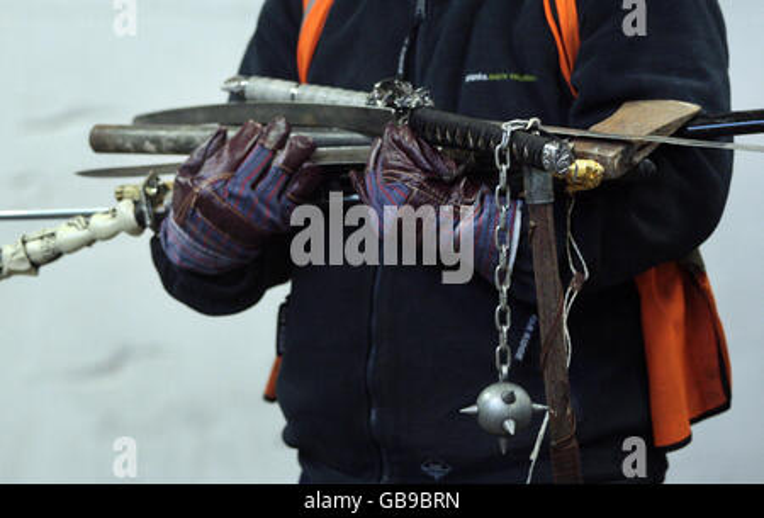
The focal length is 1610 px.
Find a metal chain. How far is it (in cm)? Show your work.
Pixel: (505, 250)
Endpoints: (501, 379), (505, 124)
Span in pixels = sqrt((505 - 501)^2 + (379 - 124)^2) = 255 px
True span: about 33.0 cm
Distance = focal length * true span / span in pixels = 1610 * 33.0 / 255 = 208.4 cm
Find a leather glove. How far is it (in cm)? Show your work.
Pixel: (435, 189)
Endpoints: (372, 152), (515, 245)
Span in pixels = sqrt((515 - 372)^2 + (245 - 152)^2) = 171 px
True span: about 22.7 cm
Distance = focal length * true span / span in pixels = 1610 * 22.7 / 171 = 213.7 cm
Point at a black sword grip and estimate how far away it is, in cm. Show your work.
Pixel: (476, 135)
Endpoints: (410, 119), (542, 150)
Span in pixels = sqrt((542 - 410)^2 + (150 - 119)^2) = 136 px
True span: about 17.7 cm
Distance = focal length * true span / span in pixels = 1610 * 17.7 / 136 = 209.5 cm
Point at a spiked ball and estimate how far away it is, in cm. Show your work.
Pixel: (503, 410)
Endpoints: (462, 411), (545, 408)
Span in pixels = sqrt((545 - 462)^2 + (411 - 408)^2) = 83 px
True span: about 10.4 cm
Distance = focal length * true span / span in pixels = 1610 * 10.4 / 83 = 201.7 cm
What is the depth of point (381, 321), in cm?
228.3
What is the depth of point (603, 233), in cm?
211.2
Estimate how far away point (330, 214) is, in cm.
233.4
